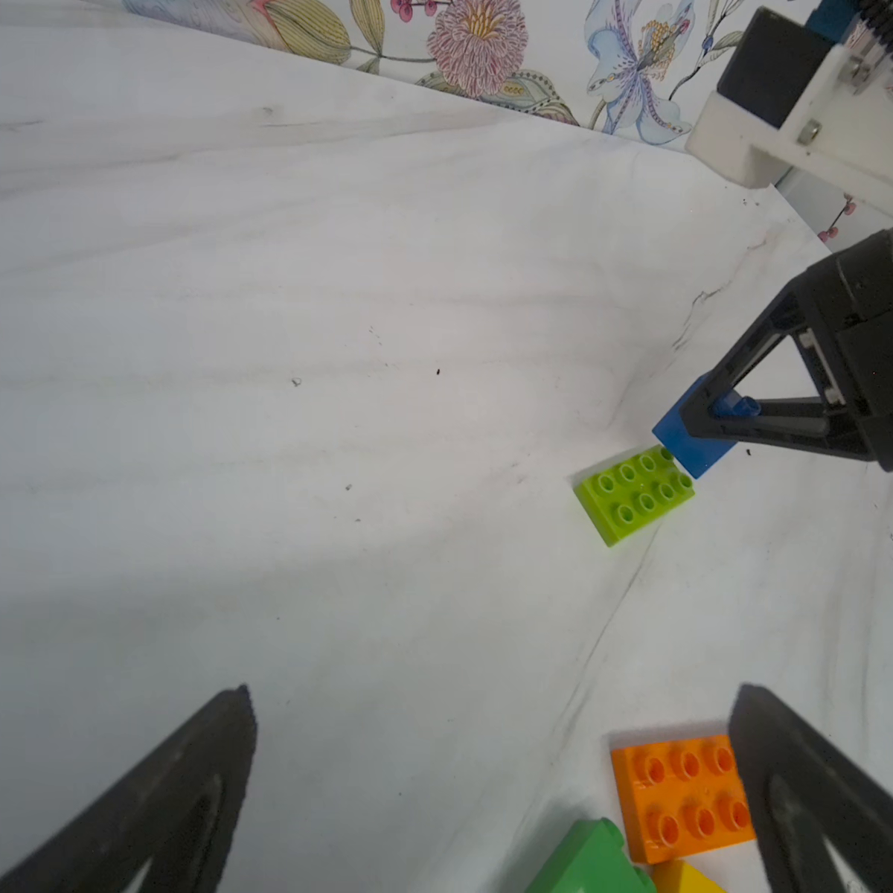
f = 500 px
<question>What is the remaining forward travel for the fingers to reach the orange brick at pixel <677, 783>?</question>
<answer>45 mm</answer>
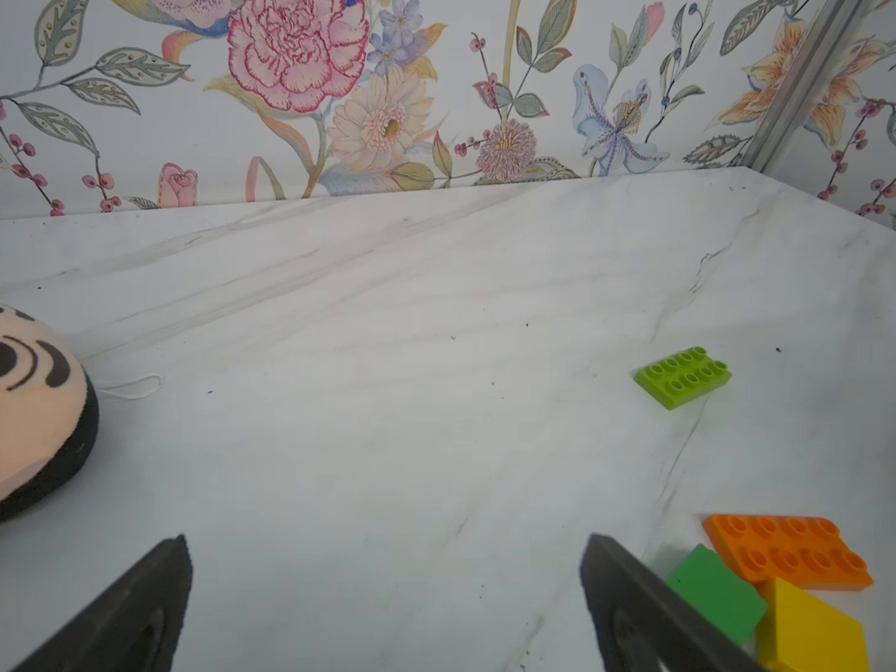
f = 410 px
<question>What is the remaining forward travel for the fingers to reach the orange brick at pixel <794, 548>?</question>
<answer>78 mm</answer>
